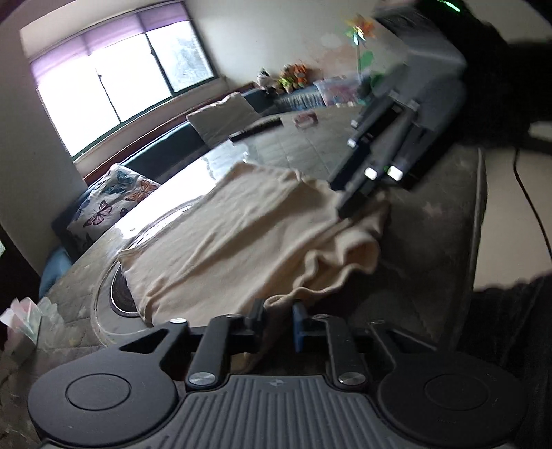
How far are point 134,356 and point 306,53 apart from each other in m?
2.68

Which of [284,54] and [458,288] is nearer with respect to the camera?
[458,288]

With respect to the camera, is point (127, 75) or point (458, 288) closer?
point (458, 288)

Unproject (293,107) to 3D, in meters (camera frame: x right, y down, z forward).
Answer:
(0.149, -1.336, 2.304)

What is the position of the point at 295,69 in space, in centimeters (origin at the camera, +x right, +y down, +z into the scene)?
(17.2, -171.1, 212.2)

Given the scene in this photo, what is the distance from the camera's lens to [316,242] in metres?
0.21

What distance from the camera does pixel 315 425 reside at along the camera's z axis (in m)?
0.04

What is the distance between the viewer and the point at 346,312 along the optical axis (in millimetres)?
188

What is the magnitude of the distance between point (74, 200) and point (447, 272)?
2117 millimetres

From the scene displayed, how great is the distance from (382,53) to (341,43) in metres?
0.43

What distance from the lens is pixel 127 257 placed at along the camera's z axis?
36.1 cm

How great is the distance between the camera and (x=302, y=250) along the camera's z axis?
0.682ft

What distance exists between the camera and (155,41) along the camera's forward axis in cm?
200.2

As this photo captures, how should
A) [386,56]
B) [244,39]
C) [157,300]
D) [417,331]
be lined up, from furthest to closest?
[244,39] > [386,56] > [157,300] > [417,331]

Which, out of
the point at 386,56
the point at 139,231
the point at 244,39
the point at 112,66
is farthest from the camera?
the point at 244,39

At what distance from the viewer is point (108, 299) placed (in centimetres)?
30.2

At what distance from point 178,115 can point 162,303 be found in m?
2.64

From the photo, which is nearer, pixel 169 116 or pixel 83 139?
pixel 83 139

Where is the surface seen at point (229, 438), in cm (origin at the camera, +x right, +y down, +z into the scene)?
(-1.0, 4.1, 4.1)

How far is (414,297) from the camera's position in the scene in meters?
0.18

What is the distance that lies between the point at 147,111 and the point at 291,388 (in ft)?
9.91

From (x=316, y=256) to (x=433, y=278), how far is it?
106mm

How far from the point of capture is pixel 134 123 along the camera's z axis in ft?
6.97
